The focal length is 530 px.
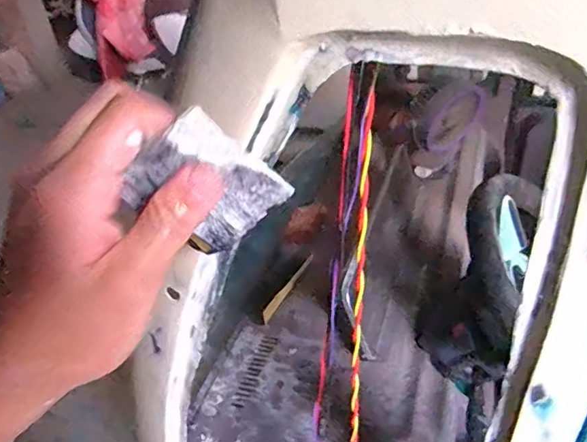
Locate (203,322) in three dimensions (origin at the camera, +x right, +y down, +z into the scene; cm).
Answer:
(-6.4, 7.1, 36.9)

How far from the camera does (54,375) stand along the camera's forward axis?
21.8 cm

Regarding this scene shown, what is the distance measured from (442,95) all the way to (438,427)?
2.032 feet

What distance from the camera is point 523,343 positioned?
0.281 metres

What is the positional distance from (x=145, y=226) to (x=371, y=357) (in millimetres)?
591

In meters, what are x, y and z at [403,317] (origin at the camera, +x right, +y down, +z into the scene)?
(0.167, 0.147, 0.805)

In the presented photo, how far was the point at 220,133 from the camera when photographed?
22.1 cm

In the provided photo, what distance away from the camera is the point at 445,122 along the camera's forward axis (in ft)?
3.419

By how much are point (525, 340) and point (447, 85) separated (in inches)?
32.11

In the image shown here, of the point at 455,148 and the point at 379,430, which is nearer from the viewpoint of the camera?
the point at 379,430

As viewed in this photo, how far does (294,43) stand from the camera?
0.215 metres

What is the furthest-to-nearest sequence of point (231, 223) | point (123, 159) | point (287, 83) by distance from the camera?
1. point (231, 223)
2. point (287, 83)
3. point (123, 159)

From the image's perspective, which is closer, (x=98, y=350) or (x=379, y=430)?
(x=98, y=350)

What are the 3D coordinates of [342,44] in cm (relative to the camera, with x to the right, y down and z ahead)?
(2.0, -7.2, 21.5)

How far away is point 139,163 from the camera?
231 mm

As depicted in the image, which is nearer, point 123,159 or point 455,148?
point 123,159

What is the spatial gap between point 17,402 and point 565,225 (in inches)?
9.71

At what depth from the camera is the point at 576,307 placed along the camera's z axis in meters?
0.251

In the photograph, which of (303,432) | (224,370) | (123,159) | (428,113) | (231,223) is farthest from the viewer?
(428,113)

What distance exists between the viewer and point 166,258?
0.739ft

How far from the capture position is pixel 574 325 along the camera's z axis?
258 millimetres

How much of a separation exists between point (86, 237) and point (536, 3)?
7.23 inches

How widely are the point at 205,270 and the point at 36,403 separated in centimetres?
12.6
